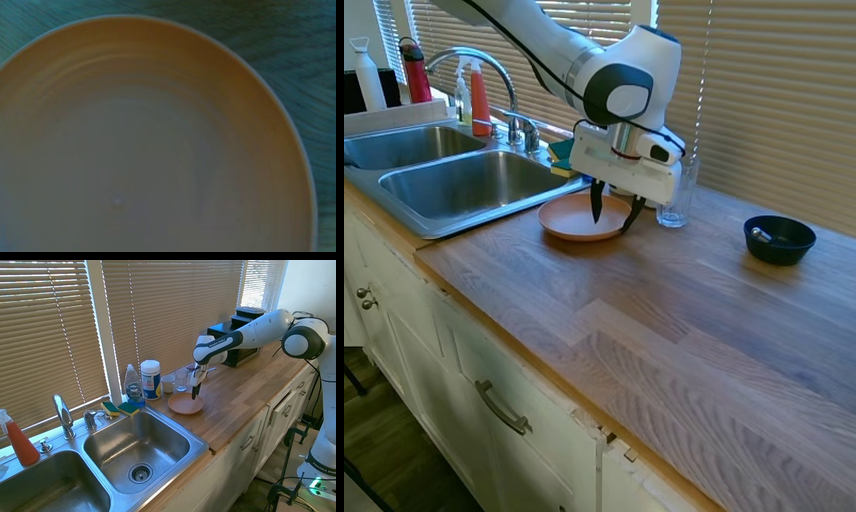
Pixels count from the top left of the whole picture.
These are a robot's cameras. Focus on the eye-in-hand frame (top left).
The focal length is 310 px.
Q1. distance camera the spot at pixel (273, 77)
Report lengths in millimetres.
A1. 169mm from the camera.

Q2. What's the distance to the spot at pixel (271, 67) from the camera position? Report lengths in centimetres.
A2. 16.9cm, roughly.

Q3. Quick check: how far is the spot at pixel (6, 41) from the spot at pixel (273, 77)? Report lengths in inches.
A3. Around 6.5in, point to point.

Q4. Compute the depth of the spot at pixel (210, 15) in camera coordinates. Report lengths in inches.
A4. 7.0in, roughly.

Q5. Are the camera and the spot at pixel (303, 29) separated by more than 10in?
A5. no

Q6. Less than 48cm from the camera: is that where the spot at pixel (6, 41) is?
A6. yes

